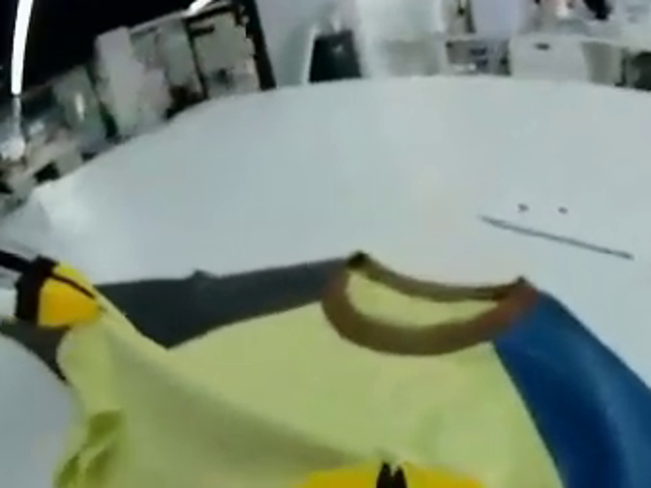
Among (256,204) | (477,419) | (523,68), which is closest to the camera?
(477,419)

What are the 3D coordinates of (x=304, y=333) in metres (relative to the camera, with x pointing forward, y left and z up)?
(0.248, 0.014, -0.055)

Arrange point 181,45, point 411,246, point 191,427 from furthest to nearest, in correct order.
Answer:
1. point 181,45
2. point 411,246
3. point 191,427

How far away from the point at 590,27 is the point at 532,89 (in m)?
1.92

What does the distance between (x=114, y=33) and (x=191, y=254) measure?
717.8 cm

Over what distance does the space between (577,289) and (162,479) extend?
0.866 ft

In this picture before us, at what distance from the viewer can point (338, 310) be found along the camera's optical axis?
0.842 feet

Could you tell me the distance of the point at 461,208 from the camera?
1.101 feet

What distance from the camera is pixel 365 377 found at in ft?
0.67

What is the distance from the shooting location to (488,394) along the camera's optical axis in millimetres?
171

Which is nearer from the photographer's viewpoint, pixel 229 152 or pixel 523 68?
pixel 229 152

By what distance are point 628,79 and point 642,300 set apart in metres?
3.13

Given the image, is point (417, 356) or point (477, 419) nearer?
point (477, 419)

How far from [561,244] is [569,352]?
11.4 cm

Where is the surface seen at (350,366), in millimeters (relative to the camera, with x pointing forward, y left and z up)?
(215, -13, -66)

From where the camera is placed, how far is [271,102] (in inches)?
44.66

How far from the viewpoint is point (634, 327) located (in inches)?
6.93

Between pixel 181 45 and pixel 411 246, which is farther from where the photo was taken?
pixel 181 45

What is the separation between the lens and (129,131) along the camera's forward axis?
243.36 inches

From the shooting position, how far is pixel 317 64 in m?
2.42

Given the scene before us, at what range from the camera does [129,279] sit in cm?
39.6

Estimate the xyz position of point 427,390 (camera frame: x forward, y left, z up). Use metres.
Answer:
(0.185, -0.049, -0.072)

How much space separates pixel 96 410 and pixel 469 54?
3809mm
